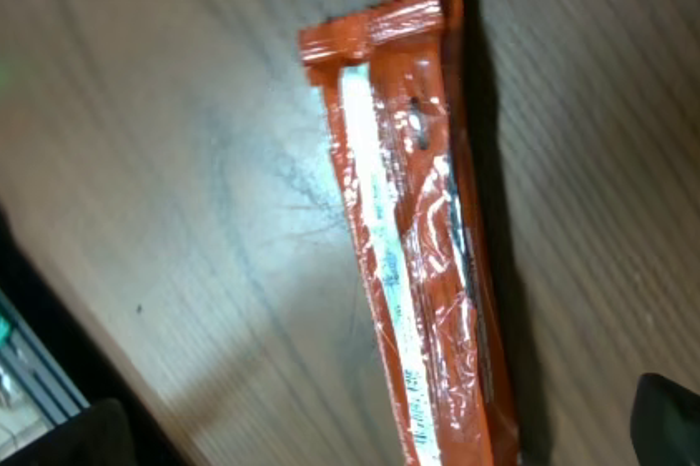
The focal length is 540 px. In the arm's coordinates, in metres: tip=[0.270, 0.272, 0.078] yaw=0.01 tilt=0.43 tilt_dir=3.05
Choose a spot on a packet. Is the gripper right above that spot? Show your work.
Packet: pixel (379, 54)
Going straight down, the gripper lands at: (472, 267)
Gap right in the image ≈ -0.030 m
Gap up in the image ≈ 0.057 m
Image right, in the arm's axes = (cos(yaw), sin(yaw)) = (cos(0.01), sin(0.01)) = (1.000, 0.010)
Image up, in the arm's axes = (-sin(yaw), cos(yaw)) = (-0.010, 1.000)
Move = gap right × image right + gap up × image up = -0.030 × (1.000, 0.010) + 0.057 × (-0.010, 1.000) = (-0.031, 0.057) m
Target = tip + move = (0.270, 0.272) + (-0.031, 0.057) = (0.239, 0.329) m
Length of the move = √((-0.031)² + 0.057²) = 0.065 m
Lined up (within 0.02 m)? 0.065 ≥ 0.02, so no
